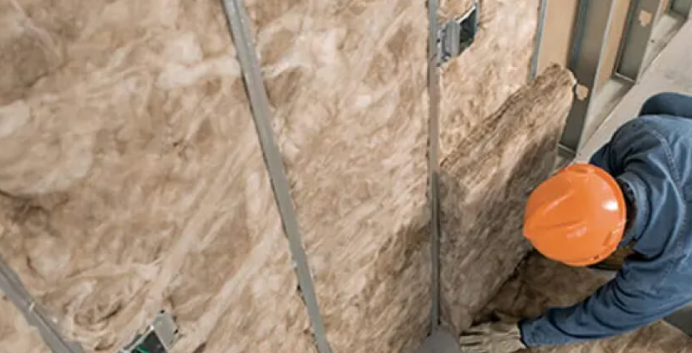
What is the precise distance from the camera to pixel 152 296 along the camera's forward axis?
1.68m

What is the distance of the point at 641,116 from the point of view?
114 inches

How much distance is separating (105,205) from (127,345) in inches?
16.3

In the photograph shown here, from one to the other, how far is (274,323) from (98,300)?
0.70m

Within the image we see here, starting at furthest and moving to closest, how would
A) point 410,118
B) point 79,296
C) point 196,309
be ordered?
point 410,118 > point 196,309 > point 79,296

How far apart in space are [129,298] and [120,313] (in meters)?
0.04

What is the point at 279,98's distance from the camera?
1.68m

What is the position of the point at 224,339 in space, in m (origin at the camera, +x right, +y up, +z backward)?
(-0.31, -0.42, -2.00)

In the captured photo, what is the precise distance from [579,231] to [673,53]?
8.16ft

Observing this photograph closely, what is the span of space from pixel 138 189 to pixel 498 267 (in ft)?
6.70

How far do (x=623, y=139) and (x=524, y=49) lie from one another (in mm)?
469

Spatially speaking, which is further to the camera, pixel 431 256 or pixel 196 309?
pixel 431 256

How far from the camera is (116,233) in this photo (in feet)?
4.91

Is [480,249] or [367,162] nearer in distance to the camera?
[367,162]

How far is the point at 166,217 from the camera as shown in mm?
1578

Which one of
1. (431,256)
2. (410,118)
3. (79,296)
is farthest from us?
(431,256)

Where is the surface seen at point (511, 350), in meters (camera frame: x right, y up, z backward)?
(0.68, -0.71, -3.08)

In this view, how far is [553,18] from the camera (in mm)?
2905

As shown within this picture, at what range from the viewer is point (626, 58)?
3.98 meters

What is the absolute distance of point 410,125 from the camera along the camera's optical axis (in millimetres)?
2231

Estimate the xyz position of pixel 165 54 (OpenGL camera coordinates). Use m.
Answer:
(-0.31, 0.21, -1.38)

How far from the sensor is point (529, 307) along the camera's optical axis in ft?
10.8
